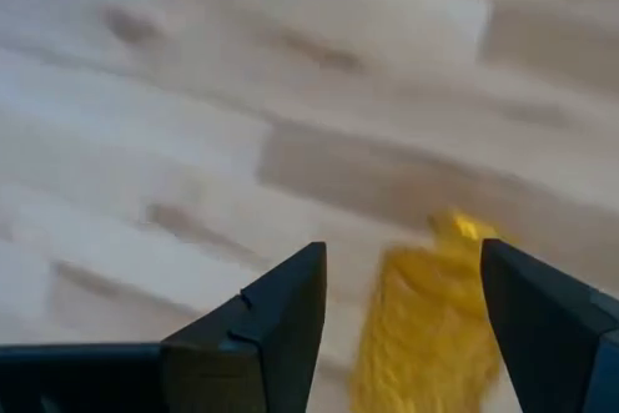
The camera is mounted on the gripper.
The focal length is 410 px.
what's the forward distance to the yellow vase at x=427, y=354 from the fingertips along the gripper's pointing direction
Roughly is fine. The yellow vase at x=427, y=354 is 0.08 meters ahead.
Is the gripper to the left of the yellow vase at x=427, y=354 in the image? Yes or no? Yes
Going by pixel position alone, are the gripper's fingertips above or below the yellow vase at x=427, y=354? In the photo, the gripper's fingertips are above the yellow vase at x=427, y=354.
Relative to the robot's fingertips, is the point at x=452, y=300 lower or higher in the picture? The point at x=452, y=300 is lower in the picture.
